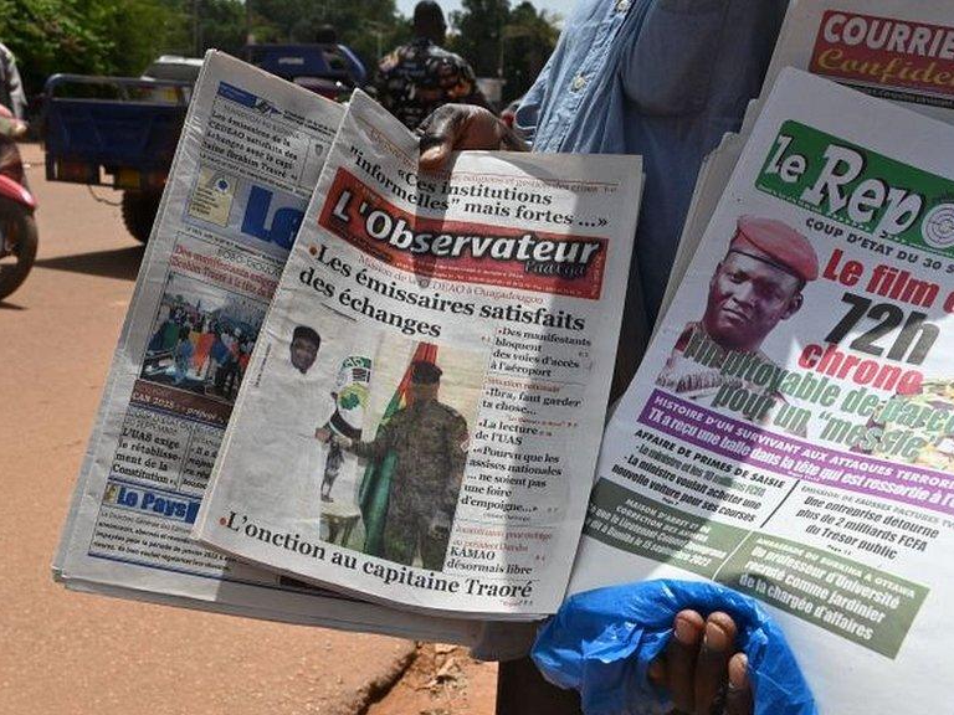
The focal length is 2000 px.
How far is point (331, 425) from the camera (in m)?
1.306
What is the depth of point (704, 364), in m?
1.291
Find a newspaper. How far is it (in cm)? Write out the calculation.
Location: (205, 363)
Opposite edges: (180, 602), (241, 62)
Apparent size = √((241 - 180)² + (602 - 62)²) = 543 px
True size ≈ 36.0 cm
Distance = focal length · true size / apparent size = 2000 · 36.0 / 543 = 132.6 cm
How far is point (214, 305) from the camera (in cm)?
132.0
